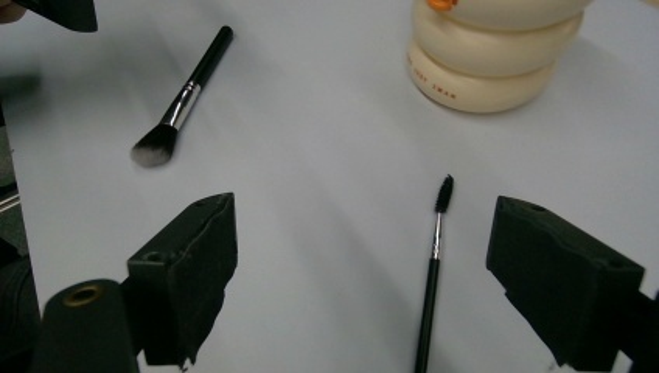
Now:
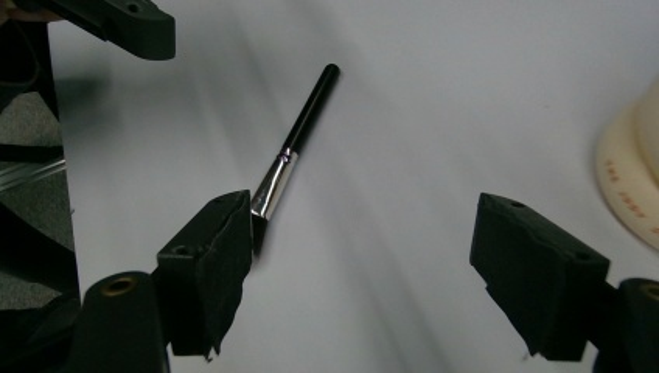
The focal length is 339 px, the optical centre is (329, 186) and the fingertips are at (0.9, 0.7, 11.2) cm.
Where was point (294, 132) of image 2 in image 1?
[196, 71]
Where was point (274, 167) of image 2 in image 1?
[180, 94]
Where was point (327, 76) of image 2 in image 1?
[221, 35]
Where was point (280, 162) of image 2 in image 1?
[185, 90]
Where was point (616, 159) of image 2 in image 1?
[418, 67]
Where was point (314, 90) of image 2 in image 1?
[212, 45]
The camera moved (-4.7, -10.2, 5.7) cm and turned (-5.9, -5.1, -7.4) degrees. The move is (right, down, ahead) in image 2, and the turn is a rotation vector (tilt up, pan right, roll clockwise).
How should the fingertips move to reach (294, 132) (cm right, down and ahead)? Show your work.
Match in image 1: (196, 71)
Lens distortion: small
Corrected for the turn = (196, 71) rotated by (5.9, 5.1, 7.4) degrees = (243, 20)
Shift in y = 20 - 132 = -112 px
Pixels from centre = 20 - 186 = -166 px
Depth = (focal length · move down - pixels from centre · move ahead) / shift = (339 · (-10.2) - (-166) · 5.7) / (-112) = (-3457.8 - (-946.2)) / (-112) = -2511.6 / (-112) = 22.4 cm
Right of the camera = (x - centre x) · depth / focal length = (294 - 329) · 22.4 / 339 = -2.3 cm
Down from the camera = (y - centre y) · depth / focal length = (132 - 186) · 22.4 / 339 = -3.6 cm
From the fingertips = (right, down, depth) - fingertips = (-2.3, -3.6, 22.4) - (0.9, 0.7, 11.2) = (-3.2, -4.3, 11.2) cm
Between the fingers? no
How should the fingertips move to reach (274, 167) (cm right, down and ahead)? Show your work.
Match in image 1: (180, 94)
Lens distortion: small
Corrected for the turn = (180, 94) rotated by (5.9, 5.1, 7.4) degrees = (225, 42)
Shift in y = 42 - 167 = -125 px
Pixels from centre = 42 - 186 = -144 px
Depth = (focal length · move down - pixels from centre · move ahead) / shift = (339 · (-10.2) - (-144) · 5.7) / (-125) = (-3457.8 - (-820.8)) / (-125) = -2637 / (-125) = 21.1 cm
Right of the camera = (x - centre x) · depth / focal length = (274 - 329) · 21.1 / 339 = -3.4 cm
Down from the camera = (y - centre y) · depth / focal length = (167 - 186) · 21.1 / 339 = -1.2 cm
From the fingertips = (right, down, depth) - fingertips = (-3.4, -1.2, 21.1) - (0.9, 0.7, 11.2) = (-4.3, -1.9, 9.9) cm
Between the fingers? no
